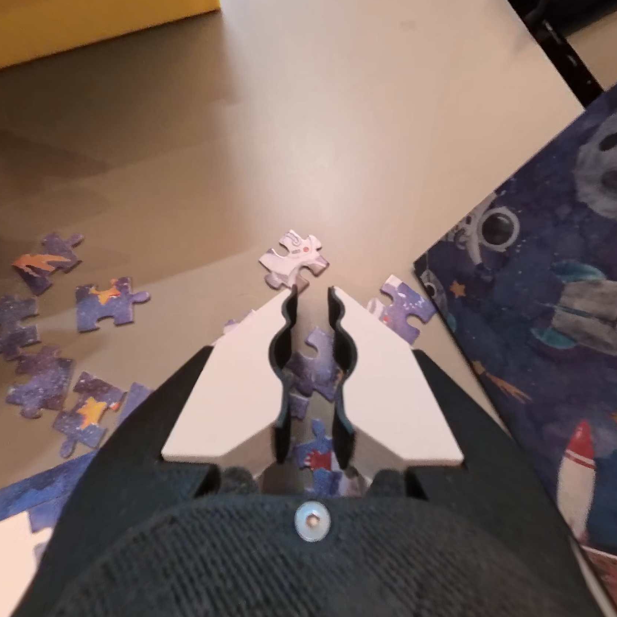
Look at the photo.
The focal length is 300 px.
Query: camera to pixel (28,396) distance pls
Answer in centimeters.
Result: roughly 16.2 cm
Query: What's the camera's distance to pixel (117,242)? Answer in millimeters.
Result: roughly 181 mm
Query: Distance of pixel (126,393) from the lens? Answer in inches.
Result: roughly 6.3 in
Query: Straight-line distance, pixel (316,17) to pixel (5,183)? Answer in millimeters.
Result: roughly 235 mm
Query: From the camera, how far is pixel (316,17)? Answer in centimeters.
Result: roughly 21.5 cm
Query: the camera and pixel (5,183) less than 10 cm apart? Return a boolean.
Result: false
